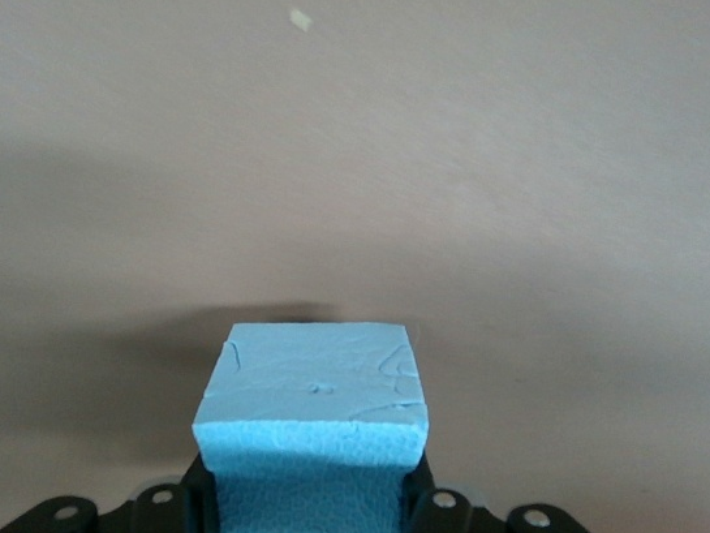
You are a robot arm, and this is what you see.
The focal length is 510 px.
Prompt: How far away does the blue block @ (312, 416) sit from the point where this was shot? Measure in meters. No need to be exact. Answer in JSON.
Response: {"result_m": 0.12}

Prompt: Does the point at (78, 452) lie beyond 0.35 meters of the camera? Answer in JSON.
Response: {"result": false}

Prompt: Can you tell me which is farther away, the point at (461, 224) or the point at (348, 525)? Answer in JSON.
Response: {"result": "point at (461, 224)"}

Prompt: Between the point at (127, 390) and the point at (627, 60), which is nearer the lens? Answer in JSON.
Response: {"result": "point at (127, 390)"}

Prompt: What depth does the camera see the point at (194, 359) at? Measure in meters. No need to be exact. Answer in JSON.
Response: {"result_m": 0.20}

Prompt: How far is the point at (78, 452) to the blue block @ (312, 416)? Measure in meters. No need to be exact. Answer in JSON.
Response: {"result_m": 0.13}

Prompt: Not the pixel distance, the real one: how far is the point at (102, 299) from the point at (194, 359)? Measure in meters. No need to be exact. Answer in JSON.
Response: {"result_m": 0.04}

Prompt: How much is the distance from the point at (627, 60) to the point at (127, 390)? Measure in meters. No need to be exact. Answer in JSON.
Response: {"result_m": 0.25}

